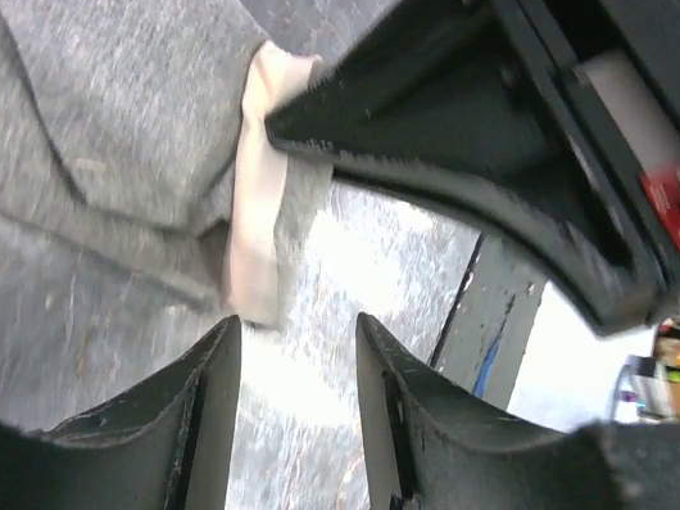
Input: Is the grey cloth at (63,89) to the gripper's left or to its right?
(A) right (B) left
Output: (B) left
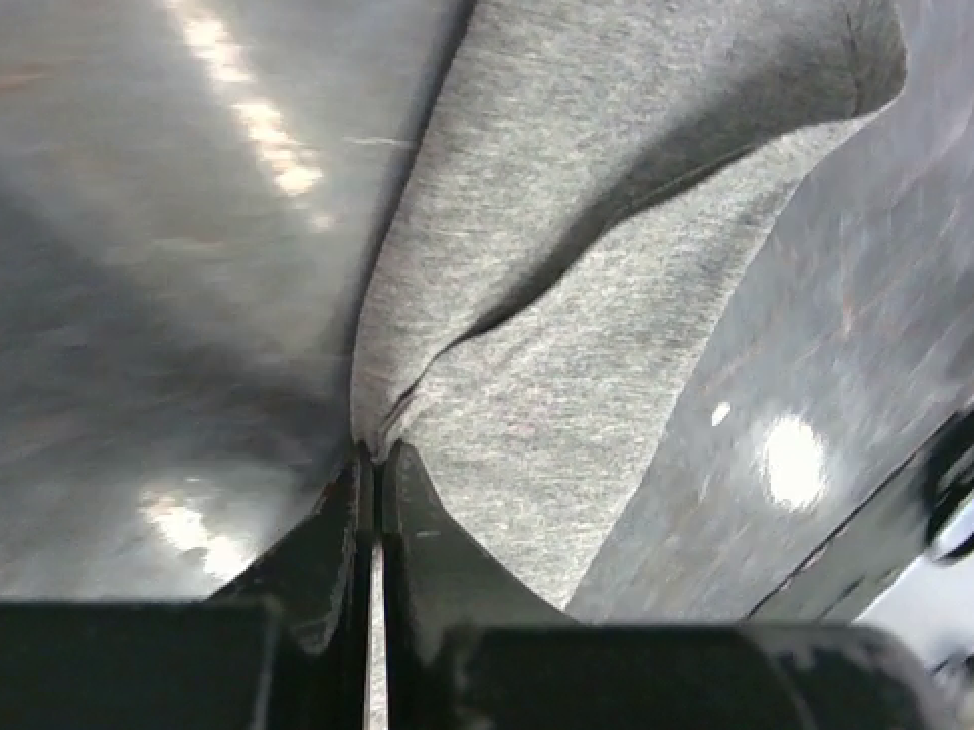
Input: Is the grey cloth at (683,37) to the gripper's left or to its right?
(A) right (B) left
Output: (A) right
